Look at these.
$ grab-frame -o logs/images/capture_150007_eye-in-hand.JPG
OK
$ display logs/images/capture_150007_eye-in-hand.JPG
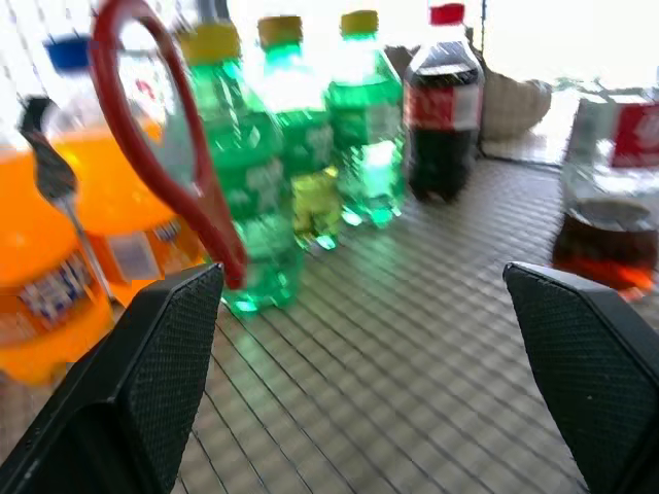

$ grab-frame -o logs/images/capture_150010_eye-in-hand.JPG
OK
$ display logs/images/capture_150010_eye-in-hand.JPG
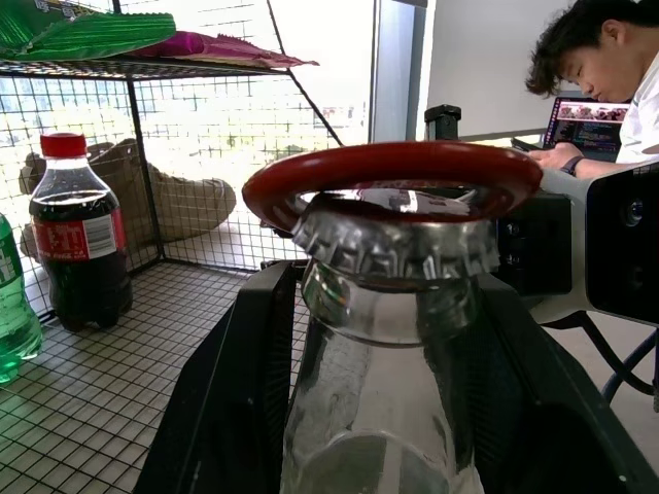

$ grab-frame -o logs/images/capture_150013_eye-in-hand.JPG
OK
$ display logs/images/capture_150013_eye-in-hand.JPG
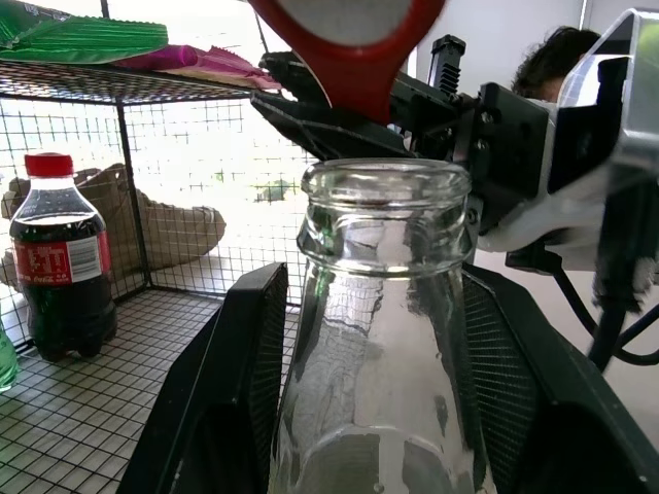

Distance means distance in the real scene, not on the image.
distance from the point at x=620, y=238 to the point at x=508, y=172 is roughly 3.9 cm
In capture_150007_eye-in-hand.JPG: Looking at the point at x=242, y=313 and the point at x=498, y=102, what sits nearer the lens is the point at x=242, y=313.
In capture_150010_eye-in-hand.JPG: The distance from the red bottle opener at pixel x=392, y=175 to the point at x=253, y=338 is 3.6 cm.
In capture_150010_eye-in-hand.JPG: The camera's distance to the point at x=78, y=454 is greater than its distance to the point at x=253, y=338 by 15.3 cm.
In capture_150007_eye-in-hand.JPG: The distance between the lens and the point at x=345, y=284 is 27.6 cm.
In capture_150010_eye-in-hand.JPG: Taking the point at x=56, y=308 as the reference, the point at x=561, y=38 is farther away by 61.3 cm.
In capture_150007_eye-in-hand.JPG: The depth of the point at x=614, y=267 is 22.3 cm.
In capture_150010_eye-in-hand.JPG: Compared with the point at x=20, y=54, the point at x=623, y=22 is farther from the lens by 73.2 cm.
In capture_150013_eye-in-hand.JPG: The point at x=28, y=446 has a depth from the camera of 23.0 cm.
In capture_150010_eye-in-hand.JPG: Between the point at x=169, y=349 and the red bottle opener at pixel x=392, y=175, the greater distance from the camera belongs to the point at x=169, y=349.
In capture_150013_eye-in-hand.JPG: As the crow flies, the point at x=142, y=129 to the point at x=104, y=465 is 33.4 cm.
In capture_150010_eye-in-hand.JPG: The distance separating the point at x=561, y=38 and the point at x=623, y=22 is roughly 11.9 cm.
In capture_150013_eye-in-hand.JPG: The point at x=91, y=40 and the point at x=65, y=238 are 17.3 cm apart.
